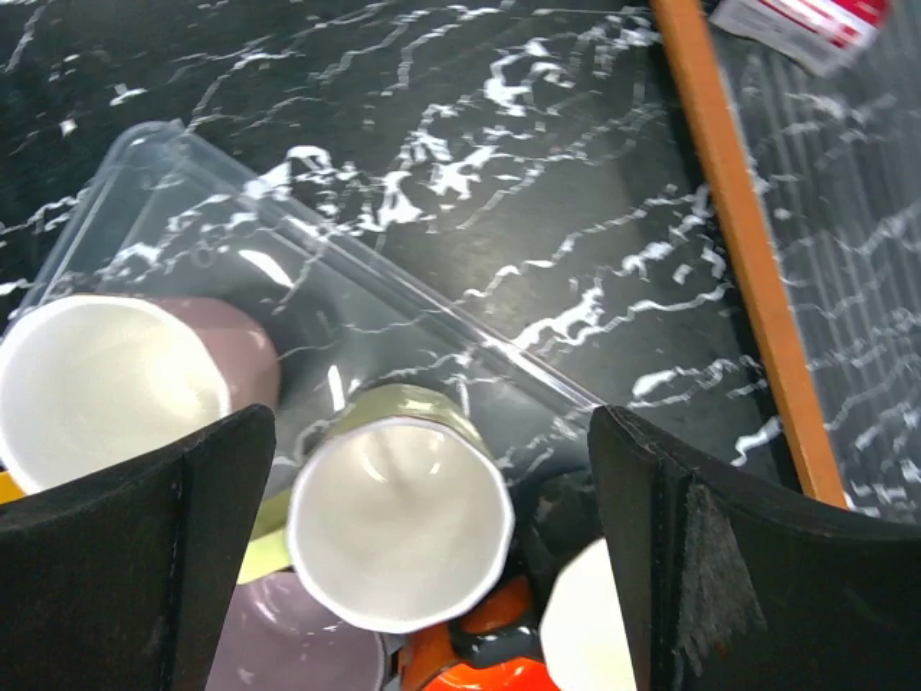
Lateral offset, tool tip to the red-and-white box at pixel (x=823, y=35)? Approximately 19.2 cm to the right.
